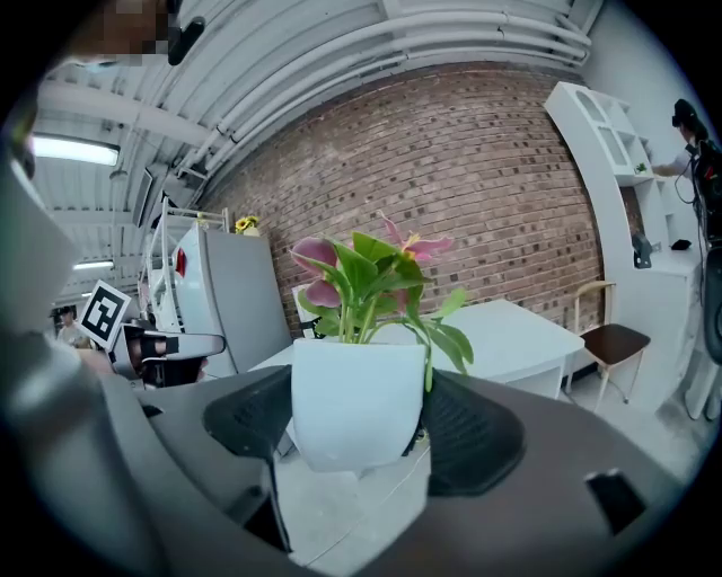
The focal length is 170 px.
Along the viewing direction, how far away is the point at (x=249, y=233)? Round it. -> roughly 106 centimetres
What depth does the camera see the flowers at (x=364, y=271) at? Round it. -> roughly 9 centimetres
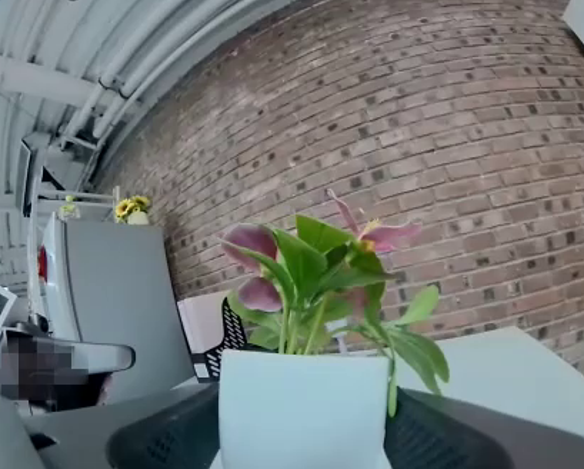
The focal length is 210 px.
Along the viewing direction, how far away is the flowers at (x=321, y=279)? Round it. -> roughly 9 centimetres
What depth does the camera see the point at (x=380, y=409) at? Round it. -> roughly 6 centimetres
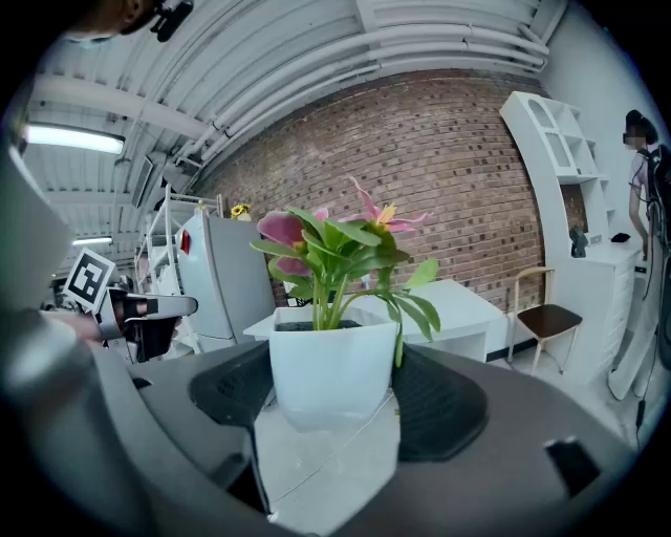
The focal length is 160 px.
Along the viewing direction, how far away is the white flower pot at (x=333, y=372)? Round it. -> roughly 7 centimetres
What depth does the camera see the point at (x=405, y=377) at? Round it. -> roughly 7 centimetres
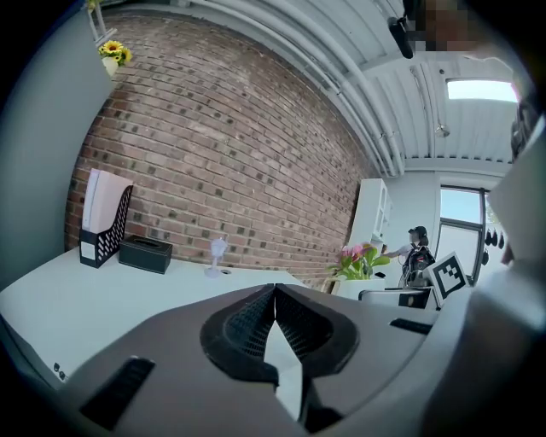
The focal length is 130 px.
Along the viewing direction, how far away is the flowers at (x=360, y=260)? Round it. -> roughly 21 centimetres
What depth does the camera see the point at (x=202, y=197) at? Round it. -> roughly 62 centimetres
